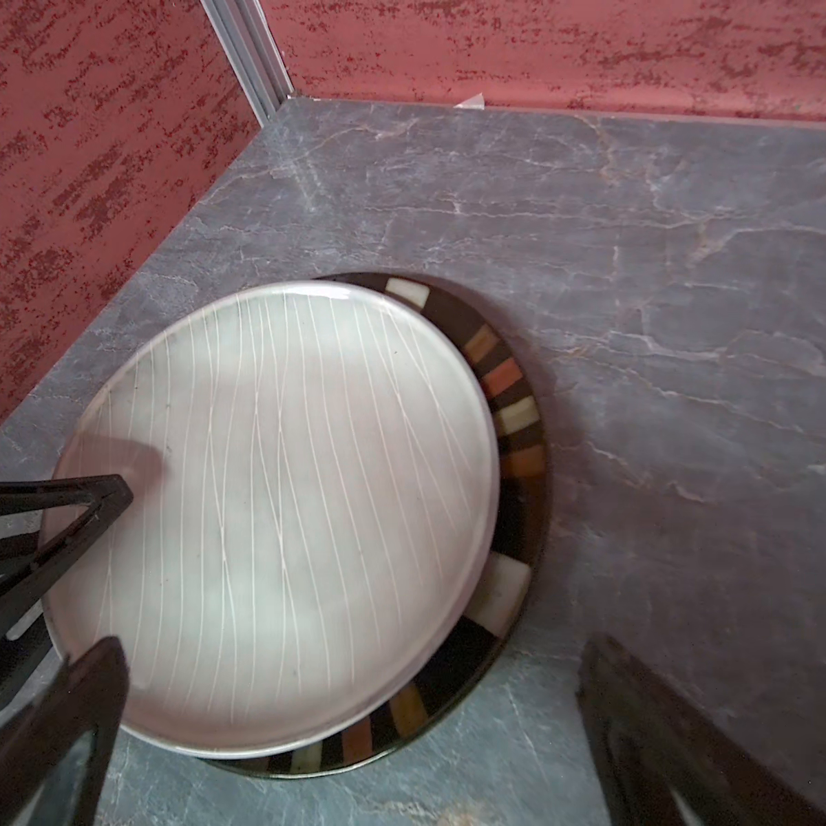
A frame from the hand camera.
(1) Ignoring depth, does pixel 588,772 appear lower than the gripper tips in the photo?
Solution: Yes.
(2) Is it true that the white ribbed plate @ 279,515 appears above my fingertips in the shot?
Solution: Yes.
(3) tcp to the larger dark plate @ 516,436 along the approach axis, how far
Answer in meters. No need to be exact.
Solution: About 0.11 m.
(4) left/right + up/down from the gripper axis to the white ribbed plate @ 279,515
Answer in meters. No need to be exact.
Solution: To center the white ribbed plate @ 279,515 on the tool axis, the gripper moves 0.03 m to the left and 0.05 m down.
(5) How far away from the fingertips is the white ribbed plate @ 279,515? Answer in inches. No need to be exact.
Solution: Estimated at 5 in.
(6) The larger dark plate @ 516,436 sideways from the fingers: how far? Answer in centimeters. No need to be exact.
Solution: For the larger dark plate @ 516,436: 7 cm to the right.
